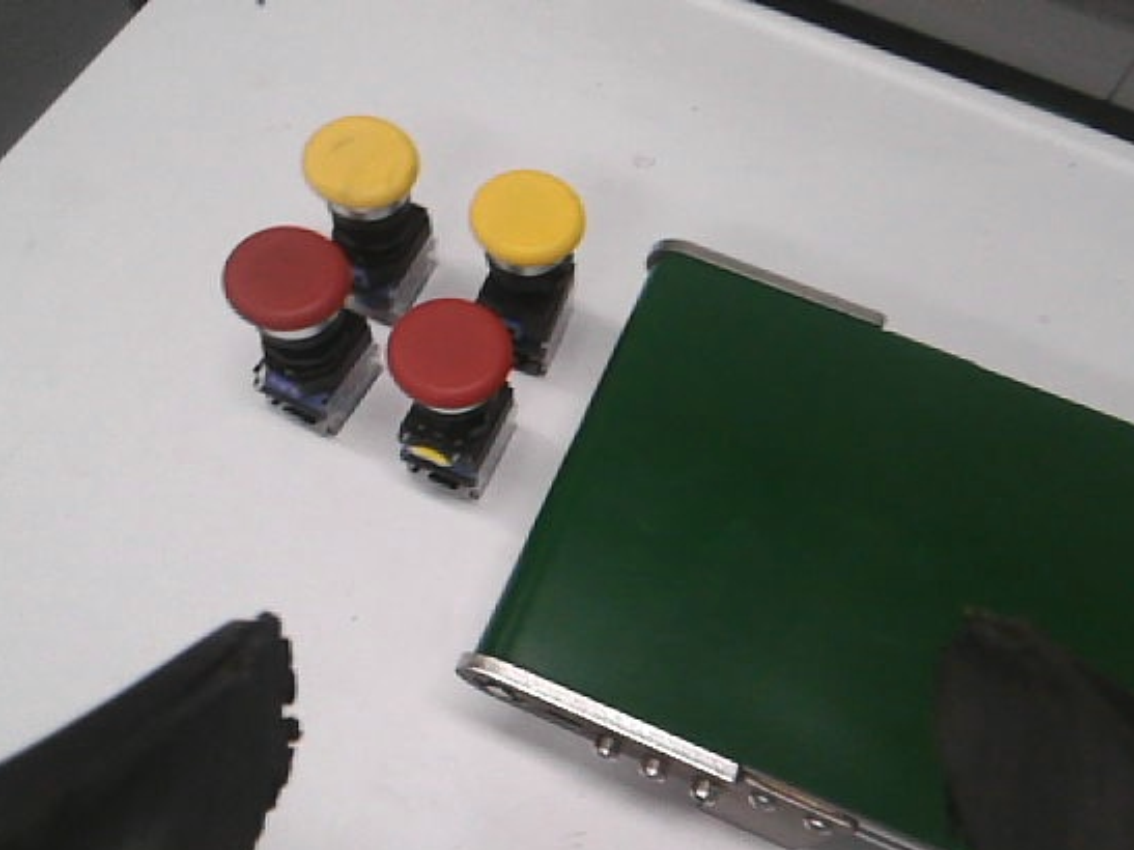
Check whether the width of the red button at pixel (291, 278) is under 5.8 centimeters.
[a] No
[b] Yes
[b] Yes
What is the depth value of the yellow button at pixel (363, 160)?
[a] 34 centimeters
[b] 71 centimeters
[a] 34 centimeters
